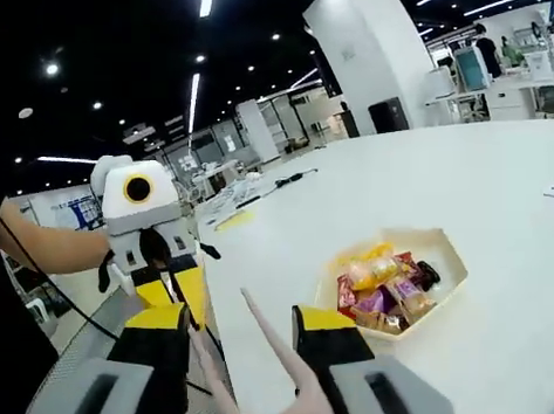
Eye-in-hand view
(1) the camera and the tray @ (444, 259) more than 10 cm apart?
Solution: Yes.
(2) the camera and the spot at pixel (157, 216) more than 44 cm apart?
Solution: No.
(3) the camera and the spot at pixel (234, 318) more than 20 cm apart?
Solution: Yes.
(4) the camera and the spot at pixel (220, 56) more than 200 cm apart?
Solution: Yes.
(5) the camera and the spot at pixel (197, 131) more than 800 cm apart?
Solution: No.
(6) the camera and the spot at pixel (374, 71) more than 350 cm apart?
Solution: No.
